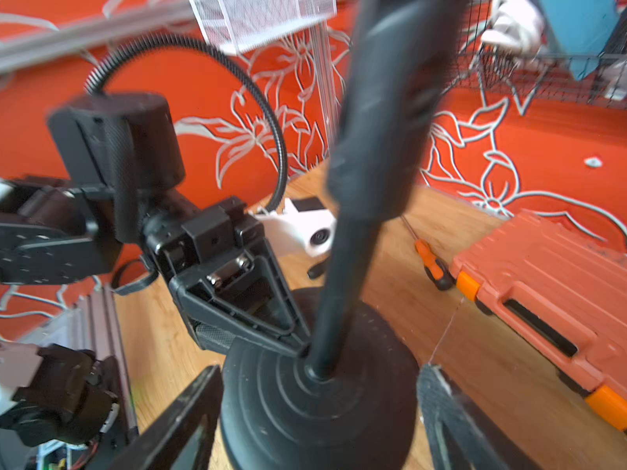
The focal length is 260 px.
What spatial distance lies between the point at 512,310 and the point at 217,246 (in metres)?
0.412

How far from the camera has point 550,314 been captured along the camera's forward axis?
34.7 cm

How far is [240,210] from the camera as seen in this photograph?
19.9 centimetres

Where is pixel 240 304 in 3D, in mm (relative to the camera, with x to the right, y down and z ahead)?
(-50, 44, 184)

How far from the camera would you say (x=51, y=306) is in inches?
23.92

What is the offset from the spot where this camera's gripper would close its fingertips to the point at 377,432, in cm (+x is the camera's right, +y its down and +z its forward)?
(2.9, 4.7, 4.1)

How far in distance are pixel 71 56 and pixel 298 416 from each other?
2.110 feet

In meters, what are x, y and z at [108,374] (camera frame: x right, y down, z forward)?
(-0.352, 0.224, 0.471)

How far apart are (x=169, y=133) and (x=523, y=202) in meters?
0.623

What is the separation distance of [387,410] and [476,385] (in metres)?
0.294

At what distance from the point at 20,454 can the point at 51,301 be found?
28.9cm

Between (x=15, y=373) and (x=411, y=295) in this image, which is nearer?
(x=15, y=373)

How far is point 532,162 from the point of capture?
47.4cm

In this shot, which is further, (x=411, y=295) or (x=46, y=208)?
(x=411, y=295)

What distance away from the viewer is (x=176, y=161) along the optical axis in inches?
8.59

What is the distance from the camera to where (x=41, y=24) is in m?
0.423

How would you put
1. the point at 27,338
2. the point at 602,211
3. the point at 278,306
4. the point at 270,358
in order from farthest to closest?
the point at 27,338 → the point at 602,211 → the point at 278,306 → the point at 270,358

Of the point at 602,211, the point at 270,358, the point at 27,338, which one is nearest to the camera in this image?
the point at 270,358

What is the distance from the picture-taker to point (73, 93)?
0.483 meters

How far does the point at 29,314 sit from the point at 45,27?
52.8cm

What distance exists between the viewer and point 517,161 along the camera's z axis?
492mm

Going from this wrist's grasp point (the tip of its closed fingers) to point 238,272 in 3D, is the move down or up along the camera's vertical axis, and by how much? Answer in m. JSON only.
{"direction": "up", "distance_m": 0.024}

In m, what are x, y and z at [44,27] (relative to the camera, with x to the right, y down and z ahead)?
(-0.429, -0.309, 0.427)

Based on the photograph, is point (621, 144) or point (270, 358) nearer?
point (270, 358)

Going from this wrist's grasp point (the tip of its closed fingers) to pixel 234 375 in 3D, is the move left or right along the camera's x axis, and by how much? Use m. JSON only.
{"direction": "left", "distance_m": 0.048}

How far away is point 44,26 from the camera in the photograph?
0.426 meters

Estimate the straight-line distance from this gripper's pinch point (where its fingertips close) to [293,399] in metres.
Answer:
0.059
